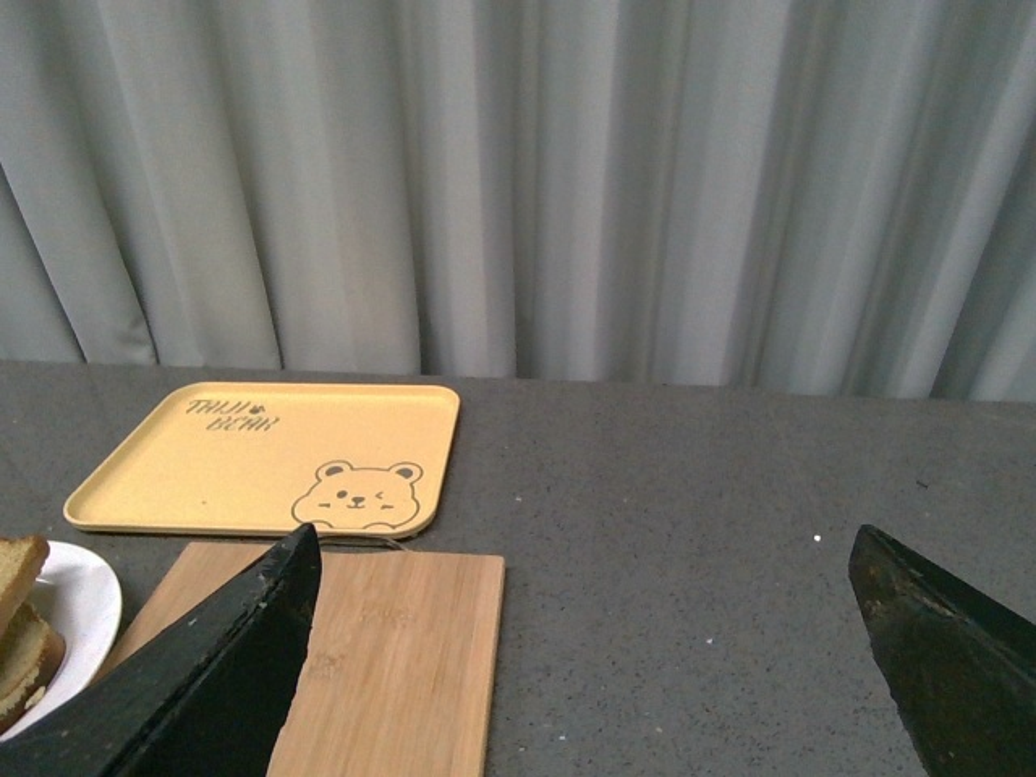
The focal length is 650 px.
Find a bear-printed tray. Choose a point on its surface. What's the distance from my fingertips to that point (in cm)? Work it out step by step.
Where the fingertips would meet: pixel (569, 541), depth ≈ 10.0 cm
Bear-printed tray: pixel (229, 457), depth ≈ 59.3 cm
Ahead = object depth − fingertip depth = 59.3 − 10.0 = 49.3 cm
Right of the fingertips ≈ -27.5 cm
Down from the fingertips ≈ 3.4 cm
Total distance = √(ahead² + right² + down²) = √(49.3² + (-27.5)² + 3.4²) = 56.6 cm
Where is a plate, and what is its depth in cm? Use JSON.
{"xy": [76, 594], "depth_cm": 42.9}
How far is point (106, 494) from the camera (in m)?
0.549
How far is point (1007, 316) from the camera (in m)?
0.654
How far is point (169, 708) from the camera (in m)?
0.064
